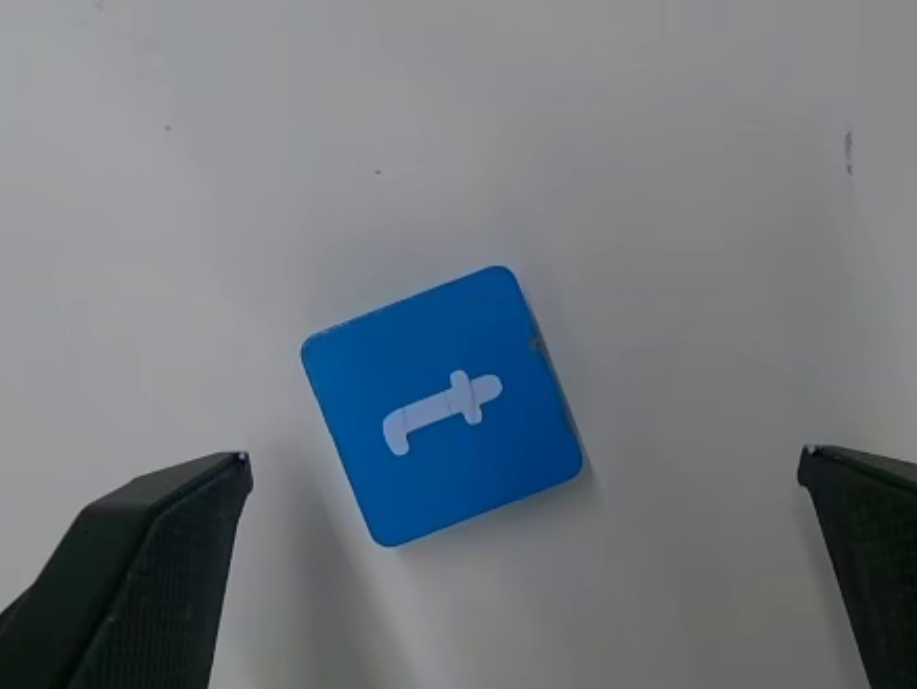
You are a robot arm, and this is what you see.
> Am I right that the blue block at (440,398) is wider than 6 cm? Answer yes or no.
no
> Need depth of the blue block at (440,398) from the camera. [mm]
116 mm
